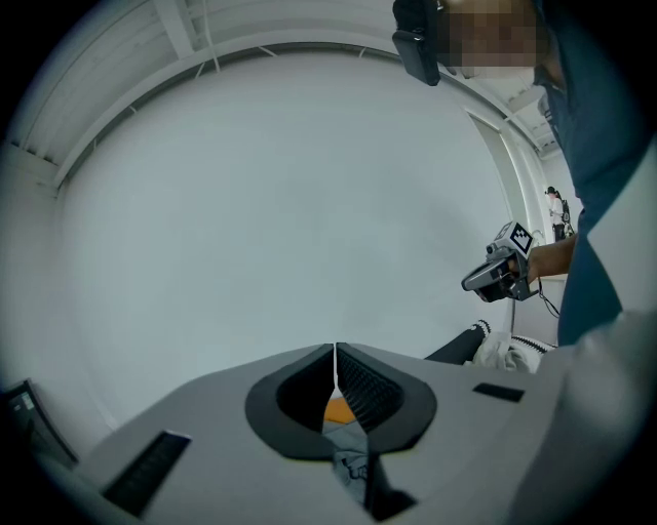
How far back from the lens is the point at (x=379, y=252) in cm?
around 60 cm
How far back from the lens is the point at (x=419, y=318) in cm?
around 62 cm
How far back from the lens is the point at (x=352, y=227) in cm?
around 59 cm
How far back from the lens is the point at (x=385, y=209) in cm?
around 61 cm
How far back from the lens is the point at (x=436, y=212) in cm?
around 66 cm
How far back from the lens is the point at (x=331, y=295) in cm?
around 57 cm
